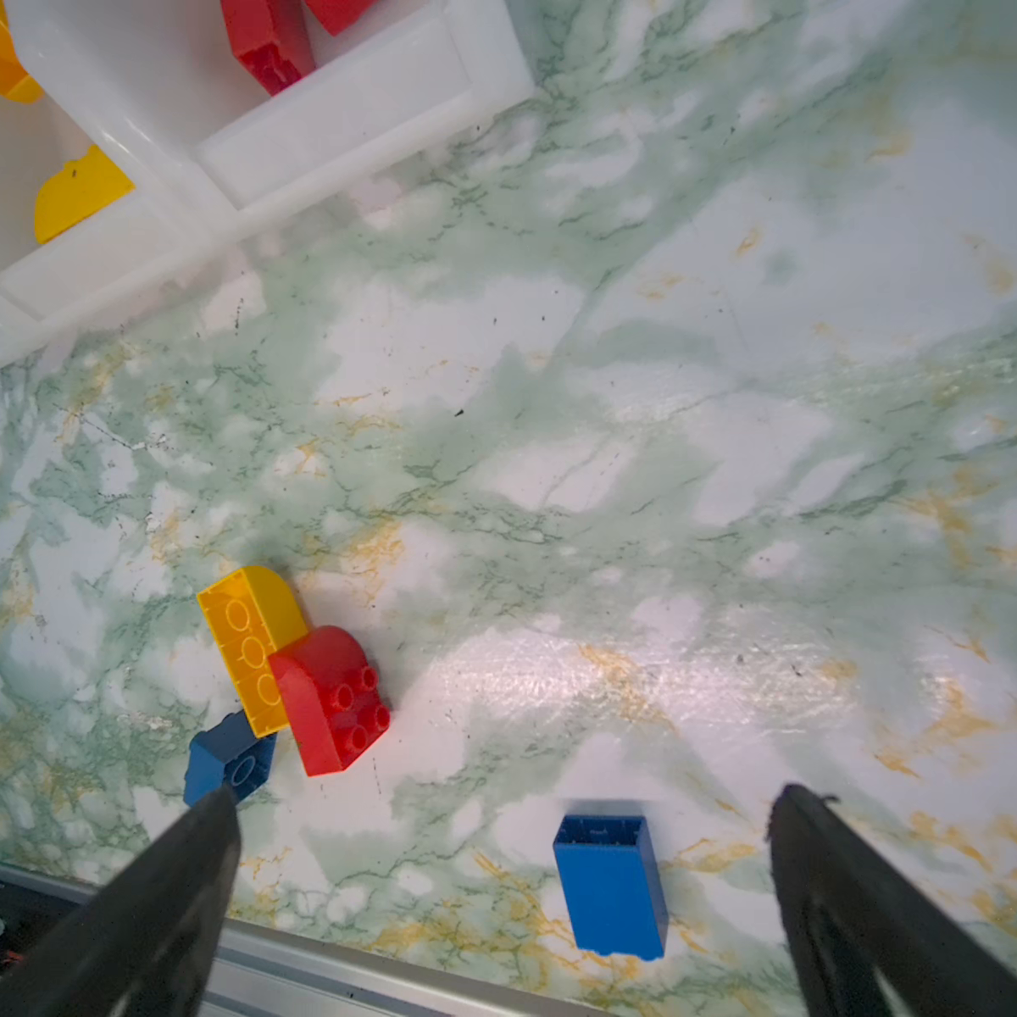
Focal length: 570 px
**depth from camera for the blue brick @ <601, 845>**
19.6 centimetres or so.

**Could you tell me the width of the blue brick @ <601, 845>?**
Approximately 3.4 centimetres.

